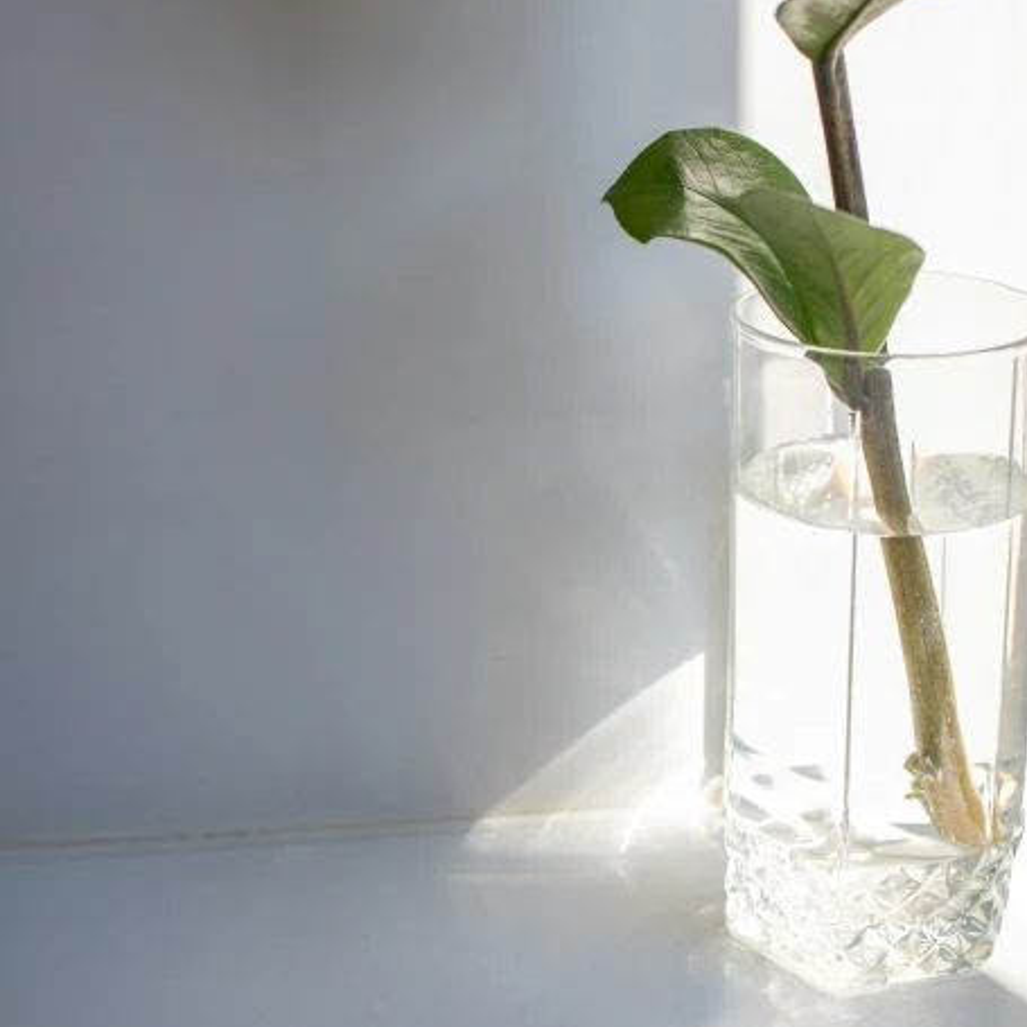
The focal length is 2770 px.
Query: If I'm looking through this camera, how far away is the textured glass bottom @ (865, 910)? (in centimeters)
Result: About 56.2 cm from the camera.
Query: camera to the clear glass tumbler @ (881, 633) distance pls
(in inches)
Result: 23.0 in from the camera.
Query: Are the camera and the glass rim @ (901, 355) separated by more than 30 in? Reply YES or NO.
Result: NO
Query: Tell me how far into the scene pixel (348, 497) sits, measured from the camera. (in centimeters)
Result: It's 60.3 cm away.
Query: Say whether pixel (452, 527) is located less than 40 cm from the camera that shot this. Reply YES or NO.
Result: NO
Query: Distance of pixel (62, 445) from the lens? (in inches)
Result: 23.3 in.
